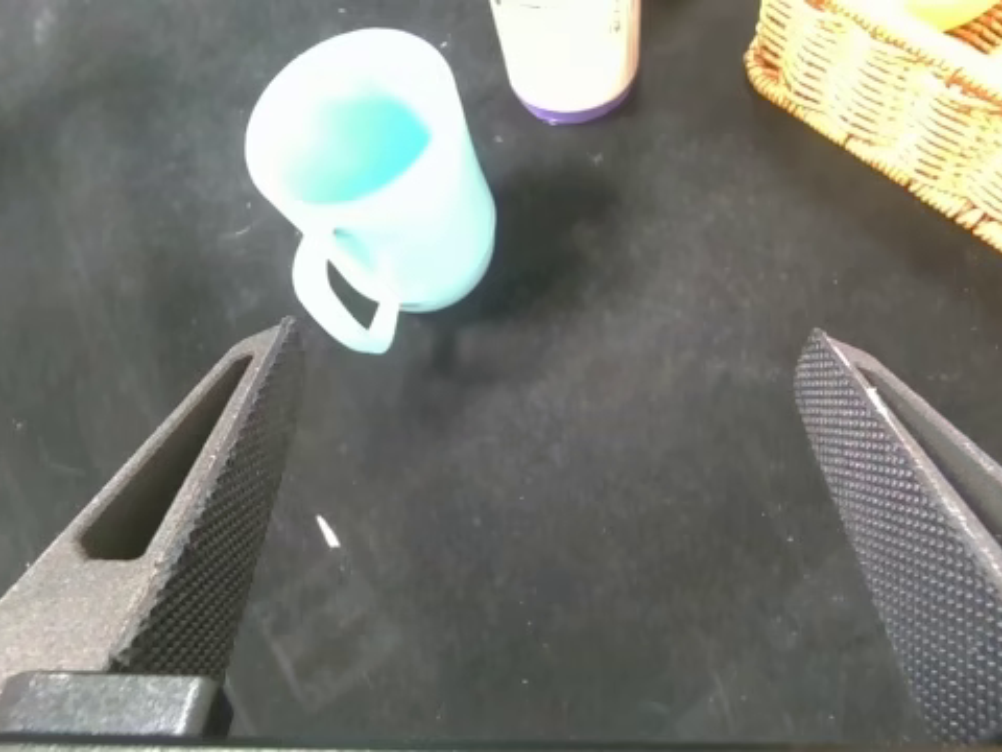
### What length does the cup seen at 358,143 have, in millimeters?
108

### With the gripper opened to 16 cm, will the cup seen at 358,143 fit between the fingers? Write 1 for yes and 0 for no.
1

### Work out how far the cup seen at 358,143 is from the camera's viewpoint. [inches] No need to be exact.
10

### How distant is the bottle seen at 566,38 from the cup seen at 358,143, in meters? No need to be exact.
0.10

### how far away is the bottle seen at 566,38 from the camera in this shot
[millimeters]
282

